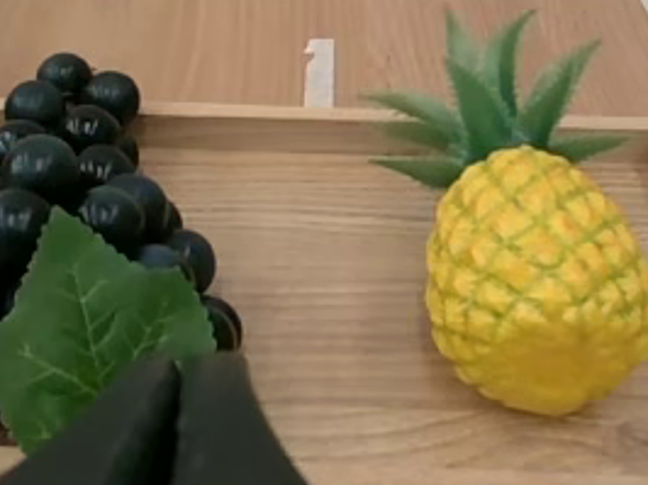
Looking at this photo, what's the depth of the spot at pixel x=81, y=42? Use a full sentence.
The spot at pixel x=81, y=42 has a depth from the camera of 42.9 centimeters.

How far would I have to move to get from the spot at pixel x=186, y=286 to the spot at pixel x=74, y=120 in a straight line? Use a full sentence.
A straight line from the spot at pixel x=186, y=286 to the spot at pixel x=74, y=120 would be 9.6 centimeters long.

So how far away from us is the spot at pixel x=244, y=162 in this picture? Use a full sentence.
The distance between the lens and the spot at pixel x=244, y=162 is 34.6 centimeters.

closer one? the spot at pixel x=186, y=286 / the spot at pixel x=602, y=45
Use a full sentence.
Of the spot at pixel x=602, y=45 and the spot at pixel x=186, y=286, the one nearer the lens is the spot at pixel x=186, y=286.

